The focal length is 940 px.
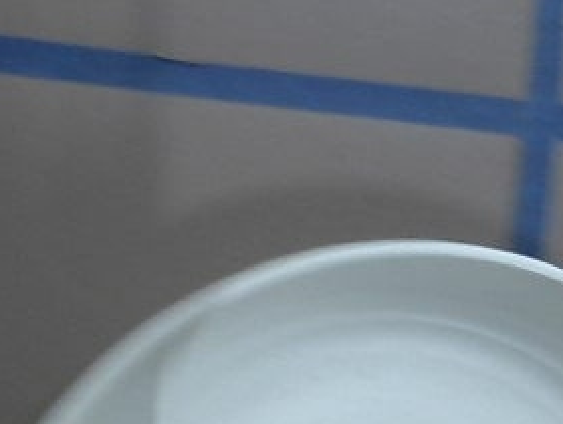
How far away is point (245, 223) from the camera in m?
0.23

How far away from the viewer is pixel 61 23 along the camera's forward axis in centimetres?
22.3

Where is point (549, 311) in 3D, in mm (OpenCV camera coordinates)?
(63, 24, 235)

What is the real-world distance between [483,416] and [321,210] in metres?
0.06

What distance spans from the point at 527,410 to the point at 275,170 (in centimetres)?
8.6

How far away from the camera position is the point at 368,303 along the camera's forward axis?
22.8 cm

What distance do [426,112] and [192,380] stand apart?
0.290 ft

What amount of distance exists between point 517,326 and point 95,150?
0.361 feet

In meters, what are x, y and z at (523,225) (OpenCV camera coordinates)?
(0.060, 0.003, 0.245)

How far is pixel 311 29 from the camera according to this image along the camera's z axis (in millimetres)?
235

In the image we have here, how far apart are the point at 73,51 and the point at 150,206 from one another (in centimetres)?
4.2

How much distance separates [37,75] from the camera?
221mm

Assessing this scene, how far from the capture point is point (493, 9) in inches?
9.64

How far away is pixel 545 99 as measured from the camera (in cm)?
24.7

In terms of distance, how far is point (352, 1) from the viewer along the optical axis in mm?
237

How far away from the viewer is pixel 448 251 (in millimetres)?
223

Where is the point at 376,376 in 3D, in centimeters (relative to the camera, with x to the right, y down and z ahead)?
(2.3, 4.0, 23.5)

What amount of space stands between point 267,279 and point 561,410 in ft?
0.27
